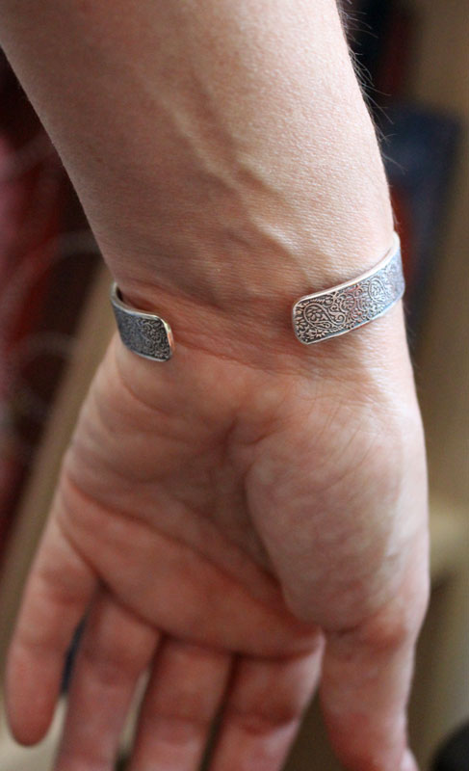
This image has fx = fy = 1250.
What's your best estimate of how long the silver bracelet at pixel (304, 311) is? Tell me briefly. Roughly 5.9 cm at its longest.
